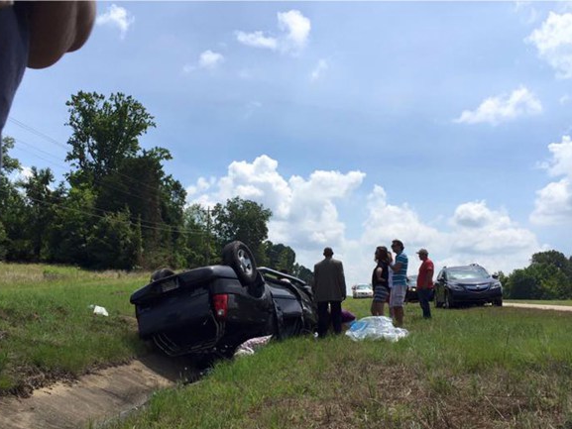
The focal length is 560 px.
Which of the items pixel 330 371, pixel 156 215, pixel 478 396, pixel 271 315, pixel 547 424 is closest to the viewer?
pixel 547 424

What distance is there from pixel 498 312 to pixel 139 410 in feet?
38.4

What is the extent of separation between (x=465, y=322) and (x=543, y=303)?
1420 cm

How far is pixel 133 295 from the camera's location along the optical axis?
305 inches

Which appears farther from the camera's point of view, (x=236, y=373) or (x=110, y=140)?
(x=110, y=140)

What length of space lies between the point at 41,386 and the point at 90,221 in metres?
60.3

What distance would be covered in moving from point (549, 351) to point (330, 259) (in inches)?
227

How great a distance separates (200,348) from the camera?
7.37 metres

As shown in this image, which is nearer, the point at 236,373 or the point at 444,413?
the point at 444,413

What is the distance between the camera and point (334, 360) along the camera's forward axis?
5839mm

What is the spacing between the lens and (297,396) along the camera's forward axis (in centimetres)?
440

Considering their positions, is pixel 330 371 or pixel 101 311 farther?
pixel 101 311

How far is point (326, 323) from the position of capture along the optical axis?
407 inches

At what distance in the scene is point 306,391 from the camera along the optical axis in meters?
4.58

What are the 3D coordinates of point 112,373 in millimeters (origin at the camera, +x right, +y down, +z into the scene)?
(-2127, 1944, 6792)

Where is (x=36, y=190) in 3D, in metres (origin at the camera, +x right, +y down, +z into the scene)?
(-30.60, -2.91, 67.43)

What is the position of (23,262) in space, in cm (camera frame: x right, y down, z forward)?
(-2782, 504, 5822)

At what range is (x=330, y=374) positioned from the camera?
16.9 ft

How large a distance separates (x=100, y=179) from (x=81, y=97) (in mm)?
11054

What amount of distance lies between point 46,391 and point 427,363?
361 centimetres

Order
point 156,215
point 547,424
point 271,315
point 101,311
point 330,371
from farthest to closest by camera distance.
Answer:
point 156,215, point 101,311, point 271,315, point 330,371, point 547,424

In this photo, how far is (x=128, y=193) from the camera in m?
66.7

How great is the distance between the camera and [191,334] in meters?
7.46
